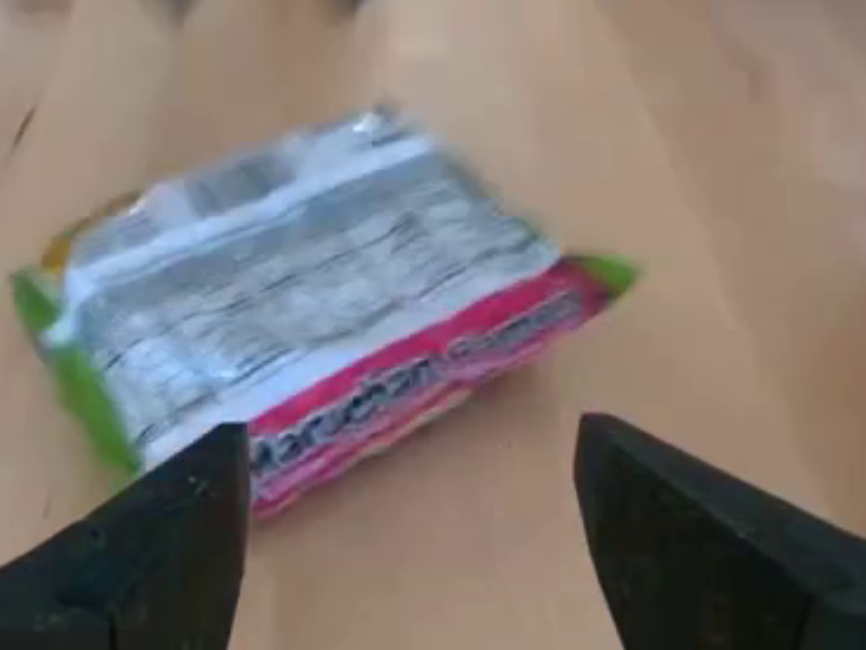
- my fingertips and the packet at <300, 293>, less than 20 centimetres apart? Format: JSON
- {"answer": true}
